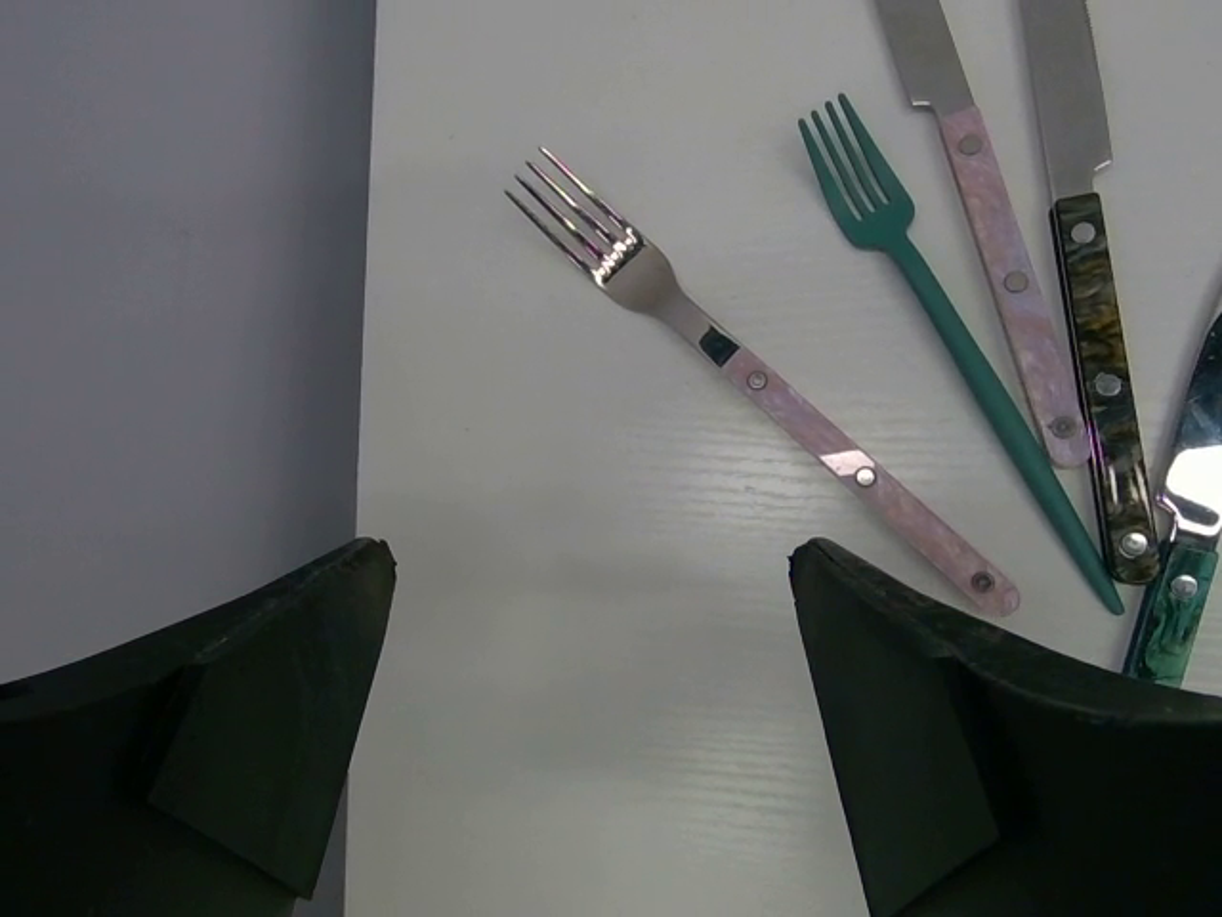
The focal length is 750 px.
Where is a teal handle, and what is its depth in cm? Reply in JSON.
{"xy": [1007, 421], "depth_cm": 22.3}
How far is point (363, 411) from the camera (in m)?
0.303
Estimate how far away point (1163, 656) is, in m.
0.208
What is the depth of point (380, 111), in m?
0.310
